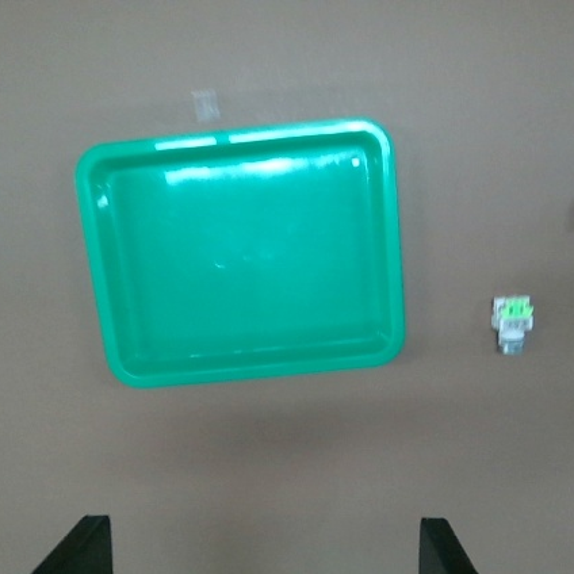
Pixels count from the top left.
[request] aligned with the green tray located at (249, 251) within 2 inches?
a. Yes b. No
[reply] b
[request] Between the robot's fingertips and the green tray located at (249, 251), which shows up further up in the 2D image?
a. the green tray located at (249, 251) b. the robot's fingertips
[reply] a
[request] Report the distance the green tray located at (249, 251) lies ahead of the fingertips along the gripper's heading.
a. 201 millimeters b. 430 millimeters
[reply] b
